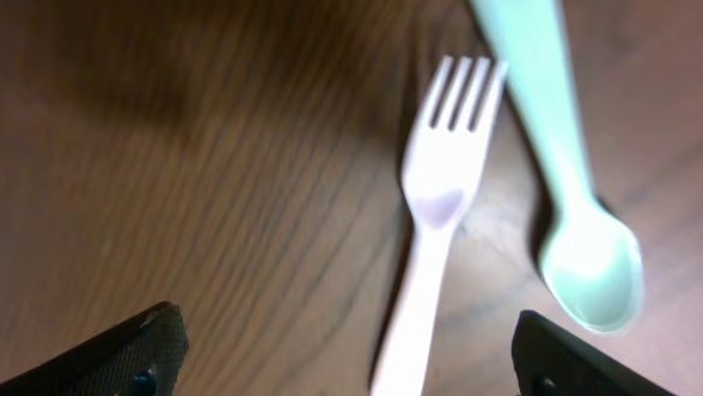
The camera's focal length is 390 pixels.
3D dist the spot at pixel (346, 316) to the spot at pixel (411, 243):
0.042 m
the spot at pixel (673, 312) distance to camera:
0.161 m
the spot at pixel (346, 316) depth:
0.158 m
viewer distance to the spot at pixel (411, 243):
0.144 m
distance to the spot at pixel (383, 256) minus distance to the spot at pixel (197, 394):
-0.031 m
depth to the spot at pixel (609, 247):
0.140 m
